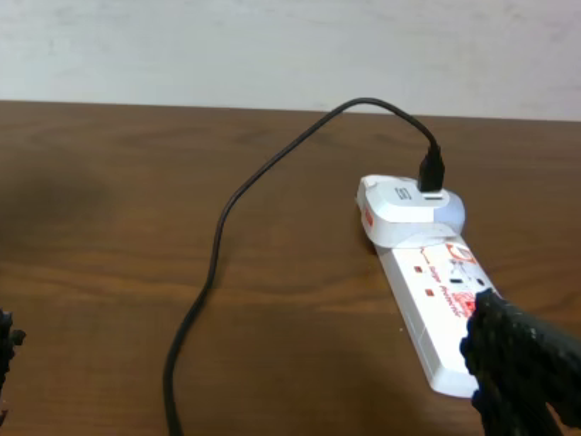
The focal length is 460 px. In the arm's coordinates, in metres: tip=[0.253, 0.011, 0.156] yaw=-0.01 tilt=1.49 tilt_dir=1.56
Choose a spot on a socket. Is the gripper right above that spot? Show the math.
Socket: pixel (428, 279)
Going straight down, the gripper lands: below the image
Offset right in the image ≈ 0.136 m
Offset up in the image ≈ 0.170 m
Image right, in the arm's axes = (cos(yaw), sin(yaw)) = (cos(-0.01), sin(-0.01)) = (1.000, -0.010)
Image up, in the arm's axes = (-sin(yaw), cos(yaw)) = (0.010, 1.000)
Move = offset right × image right + offset up × image up = 0.136 × (1.000, -0.010) + 0.170 × (0.010, 1.000) = (0.138, 0.169) m
New position = tip + move = (0.253, 0.011) + (0.138, 0.169) = (0.391, 0.180) m
Length of the move = √(0.138² + 0.169²) = 0.218 m
Lined up (within 0.02 m)? 0.218 ≥ 0.02, so no
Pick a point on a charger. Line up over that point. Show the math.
Charger: pixel (410, 211)
Going straight down, the gripper lands: below the image
Offset right in the image ≈ 0.138 m
Offset up in the image ≈ 0.222 m
Image right, in the arm's axes = (cos(yaw), sin(yaw)) = (cos(-0.01), sin(-0.01)) = (1.000, -0.010)
Image up, in the arm's axes = (-sin(yaw), cos(yaw)) = (0.010, 1.000)
Move = offset right × image right + offset up × image up = 0.138 × (1.000, -0.010) + 0.222 × (0.010, 1.000) = (0.140, 0.221) m
New position = tip + move = (0.253, 0.011) + (0.140, 0.221) = (0.393, 0.232) m
Length of the move = √(0.140² + 0.221²) = 0.262 m
Lined up before moving (within 0.02 m)? 0.262 ≥ 0.02, so no
